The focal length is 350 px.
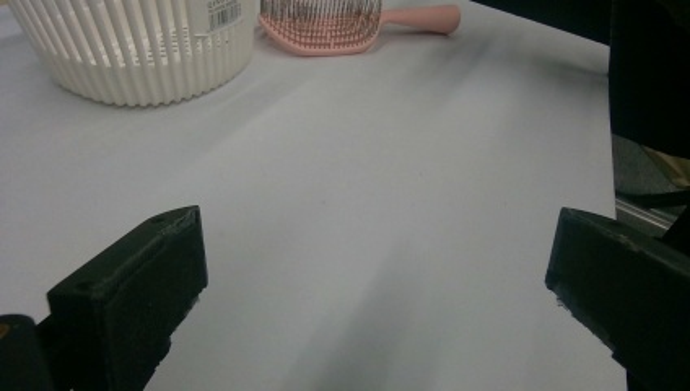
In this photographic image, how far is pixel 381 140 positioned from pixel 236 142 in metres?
0.101

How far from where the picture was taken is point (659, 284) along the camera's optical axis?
0.063m

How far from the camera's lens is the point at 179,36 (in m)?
0.213

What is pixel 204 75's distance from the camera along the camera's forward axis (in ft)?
0.794

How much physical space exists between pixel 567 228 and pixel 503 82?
1.033 feet

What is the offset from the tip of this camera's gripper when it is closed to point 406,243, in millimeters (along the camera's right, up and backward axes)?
(25, -20, -87)

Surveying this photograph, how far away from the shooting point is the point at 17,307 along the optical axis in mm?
145

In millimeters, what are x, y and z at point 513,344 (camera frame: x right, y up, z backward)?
(82, -72, -170)

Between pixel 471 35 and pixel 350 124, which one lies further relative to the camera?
pixel 471 35

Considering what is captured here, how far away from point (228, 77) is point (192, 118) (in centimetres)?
4.8

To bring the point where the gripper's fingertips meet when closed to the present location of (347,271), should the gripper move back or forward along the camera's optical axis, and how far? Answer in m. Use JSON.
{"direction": "forward", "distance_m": 0.069}

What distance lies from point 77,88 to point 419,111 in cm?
24.2

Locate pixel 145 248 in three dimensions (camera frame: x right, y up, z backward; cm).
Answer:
(-3.8, -1.0, -6.7)

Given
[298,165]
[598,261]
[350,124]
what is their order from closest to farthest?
[598,261], [298,165], [350,124]

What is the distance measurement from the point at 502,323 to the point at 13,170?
0.269 m

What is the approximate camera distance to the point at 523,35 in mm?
445

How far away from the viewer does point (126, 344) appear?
0.060 meters

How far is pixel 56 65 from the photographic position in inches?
8.52

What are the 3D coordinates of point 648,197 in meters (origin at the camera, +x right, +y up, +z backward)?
(0.875, -0.006, -1.010)

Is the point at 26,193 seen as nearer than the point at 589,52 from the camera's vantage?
Yes

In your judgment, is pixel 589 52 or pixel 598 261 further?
pixel 589 52

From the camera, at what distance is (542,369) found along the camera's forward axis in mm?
164

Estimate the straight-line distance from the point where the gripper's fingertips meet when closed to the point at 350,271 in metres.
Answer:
0.076

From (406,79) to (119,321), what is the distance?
0.309 meters

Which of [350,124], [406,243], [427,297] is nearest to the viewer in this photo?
[427,297]

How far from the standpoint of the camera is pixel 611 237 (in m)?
0.072

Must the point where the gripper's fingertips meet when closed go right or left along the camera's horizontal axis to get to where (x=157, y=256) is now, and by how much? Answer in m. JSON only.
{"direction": "left", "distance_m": 0.046}
